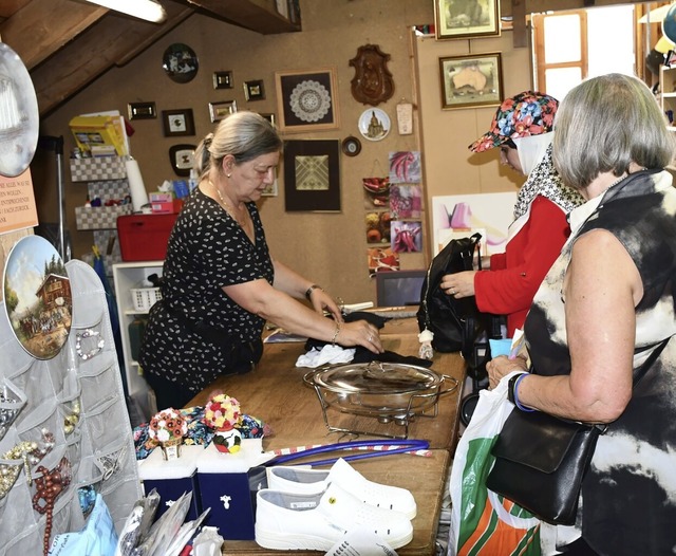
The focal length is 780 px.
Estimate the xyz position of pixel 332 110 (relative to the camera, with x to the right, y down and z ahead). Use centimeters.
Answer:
(-4, -114, 532)

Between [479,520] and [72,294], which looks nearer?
[72,294]

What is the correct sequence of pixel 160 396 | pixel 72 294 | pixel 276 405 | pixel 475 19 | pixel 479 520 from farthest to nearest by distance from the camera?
pixel 475 19 > pixel 160 396 > pixel 276 405 > pixel 479 520 > pixel 72 294

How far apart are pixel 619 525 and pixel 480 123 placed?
367 centimetres

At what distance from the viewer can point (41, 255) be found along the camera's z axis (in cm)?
129

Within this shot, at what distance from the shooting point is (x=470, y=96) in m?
4.87

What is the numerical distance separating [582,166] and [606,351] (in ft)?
1.21

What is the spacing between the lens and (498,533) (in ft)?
6.05

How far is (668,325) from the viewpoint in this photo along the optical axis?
1.46m

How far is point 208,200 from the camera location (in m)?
2.55

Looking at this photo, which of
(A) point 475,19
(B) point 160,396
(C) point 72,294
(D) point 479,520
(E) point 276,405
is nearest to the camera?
(C) point 72,294

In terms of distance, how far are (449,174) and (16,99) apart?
3.92m

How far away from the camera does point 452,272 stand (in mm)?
2764

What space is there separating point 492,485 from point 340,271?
152 inches

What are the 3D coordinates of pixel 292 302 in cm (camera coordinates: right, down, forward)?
(-15, 8, 254)

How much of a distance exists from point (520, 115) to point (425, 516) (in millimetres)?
1580

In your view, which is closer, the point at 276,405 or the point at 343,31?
the point at 276,405

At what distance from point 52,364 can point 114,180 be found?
4.35m

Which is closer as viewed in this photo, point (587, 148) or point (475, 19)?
point (587, 148)

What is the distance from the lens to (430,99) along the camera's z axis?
492 centimetres

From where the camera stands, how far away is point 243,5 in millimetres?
4227

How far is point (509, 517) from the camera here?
1823 millimetres

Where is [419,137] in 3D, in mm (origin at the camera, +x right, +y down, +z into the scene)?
(549, -939, 5215)
